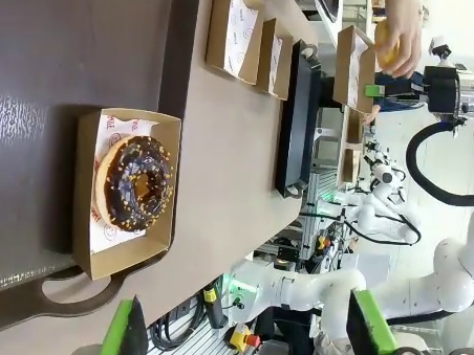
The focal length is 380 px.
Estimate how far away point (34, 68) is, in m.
0.24
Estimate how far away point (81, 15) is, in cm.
27.5
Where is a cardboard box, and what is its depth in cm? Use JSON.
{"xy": [357, 69], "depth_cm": 64.9}
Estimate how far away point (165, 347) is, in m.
0.76
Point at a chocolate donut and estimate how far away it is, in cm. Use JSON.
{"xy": [132, 187], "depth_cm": 33.0}
